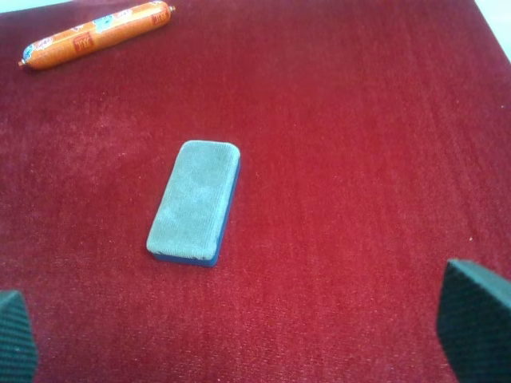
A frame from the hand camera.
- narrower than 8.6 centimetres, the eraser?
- yes
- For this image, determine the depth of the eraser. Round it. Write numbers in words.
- forty centimetres
